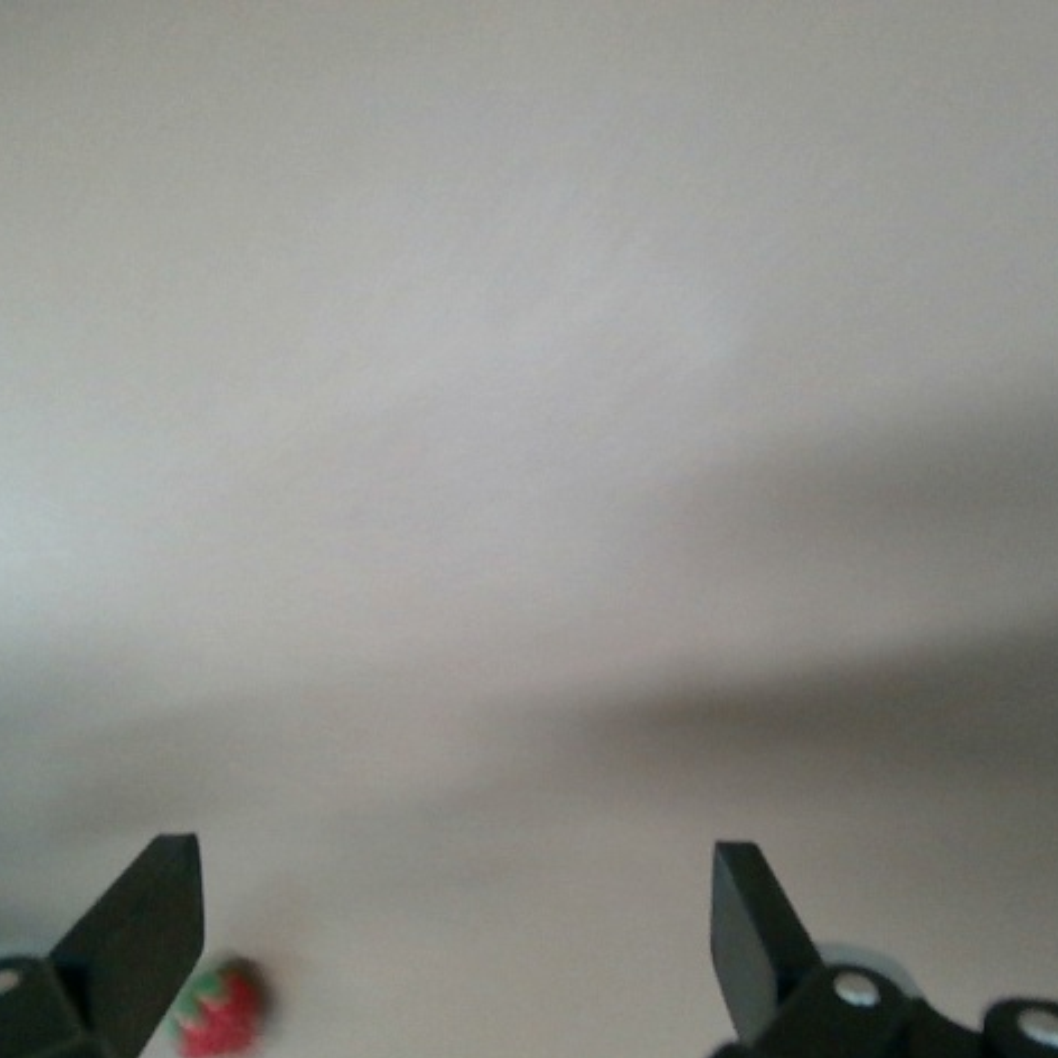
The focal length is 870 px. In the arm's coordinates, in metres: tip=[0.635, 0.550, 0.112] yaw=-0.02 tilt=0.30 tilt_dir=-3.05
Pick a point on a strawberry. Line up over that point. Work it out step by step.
Strawberry: pixel (218, 1009)
Spot straight below the gripper: (593, 675)
Error right in the image ≈ -0.142 m
Error up in the image ≈ -0.141 m
Image right, in the arm's axes = (cos(yaw), sin(yaw)) = (cos(-0.02), sin(-0.02)) = (1.000, -0.020)
Image up, in the arm's axes = (-sin(yaw), cos(yaw)) = (0.020, 1.000)
Move = error right * image right + error up * image up = -0.142 * (1.000, -0.020) + (-0.141) * (0.020, 1.000) = (-0.145, -0.138) m
New position = tip + move = (0.635, 0.550) + (-0.145, -0.138) = (0.490, 0.412) m
Distance to move = sqrt((-0.145)^2 + (-0.138)^2) = 0.200 m
Lined up before the move (within 0.02 m)? 0.200 >= 0.02, so no
